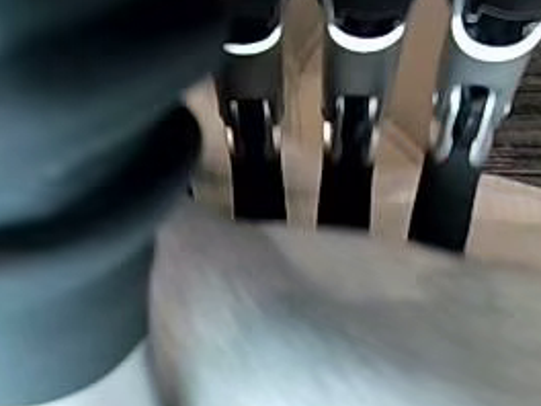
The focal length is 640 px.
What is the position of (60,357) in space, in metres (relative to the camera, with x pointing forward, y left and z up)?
(0.066, 0.022, -0.016)

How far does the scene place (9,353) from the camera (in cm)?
6.2

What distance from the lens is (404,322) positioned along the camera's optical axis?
102 mm

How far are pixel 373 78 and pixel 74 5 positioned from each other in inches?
2.91

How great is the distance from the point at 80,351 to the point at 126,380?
0.010 m

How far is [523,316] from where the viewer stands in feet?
0.348

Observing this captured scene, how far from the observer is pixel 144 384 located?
0.079 m

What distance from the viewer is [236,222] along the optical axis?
11.0 cm

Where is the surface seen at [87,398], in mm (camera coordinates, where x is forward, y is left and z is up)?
(71, 21, -22)

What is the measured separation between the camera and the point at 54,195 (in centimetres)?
5.6

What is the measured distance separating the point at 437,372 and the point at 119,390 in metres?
0.050

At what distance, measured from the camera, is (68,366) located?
0.220ft

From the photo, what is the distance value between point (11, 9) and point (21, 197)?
0.015m

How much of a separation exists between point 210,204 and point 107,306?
64mm

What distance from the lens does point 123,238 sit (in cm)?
6.2

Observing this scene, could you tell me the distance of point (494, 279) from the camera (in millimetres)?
109

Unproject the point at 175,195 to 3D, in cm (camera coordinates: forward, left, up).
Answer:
(6.8, 1.0, 0.1)
